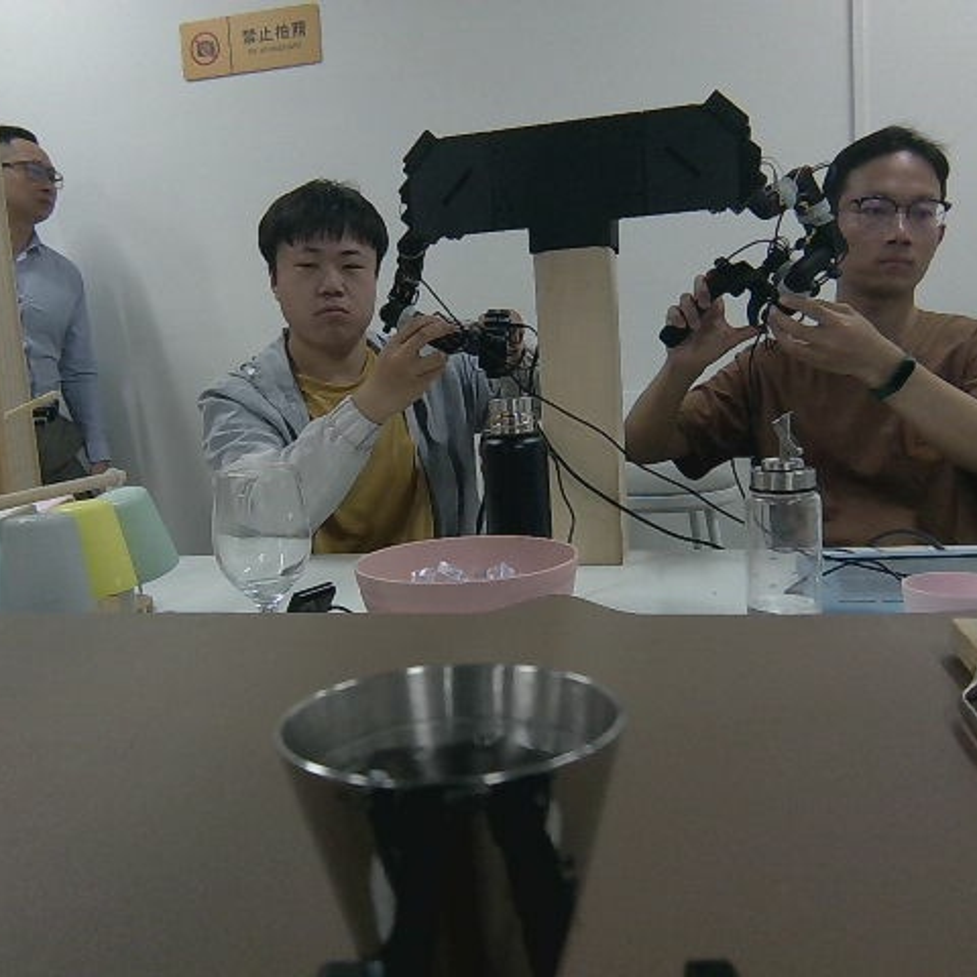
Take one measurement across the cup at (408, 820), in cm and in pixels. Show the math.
Real span ≈ 5.8 cm
Endpoints: (306, 820), (597, 820)
Span in the image = 597 - 306 = 291 px
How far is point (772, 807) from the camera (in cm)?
33.2
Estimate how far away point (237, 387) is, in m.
1.49
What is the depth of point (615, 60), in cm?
231.4
